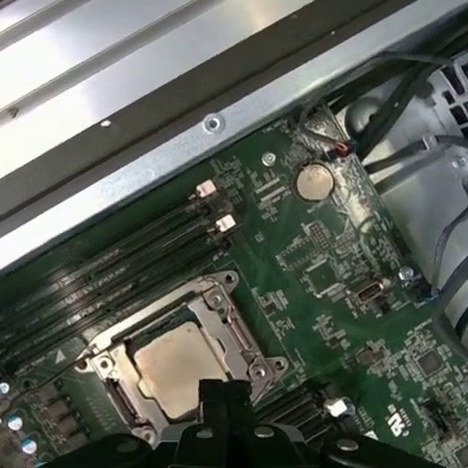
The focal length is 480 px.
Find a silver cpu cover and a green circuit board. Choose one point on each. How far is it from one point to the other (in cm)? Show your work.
Silver cpu cover: at (190, 336), depth ~ 25.5 cm
Green circuit board: at (329, 294), depth ~ 26.6 cm
Difference across the image ~ 8.0 cm
Depth difference = 26.6 - 25.5 = 1.1 cm
Total distance = sqrt(difference across the image**2 + depth difference**2) = sqrt(8.0**2 + 1.1**2) = 8.1 cm
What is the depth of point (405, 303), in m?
0.268
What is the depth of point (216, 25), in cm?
28.8
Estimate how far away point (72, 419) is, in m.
0.256
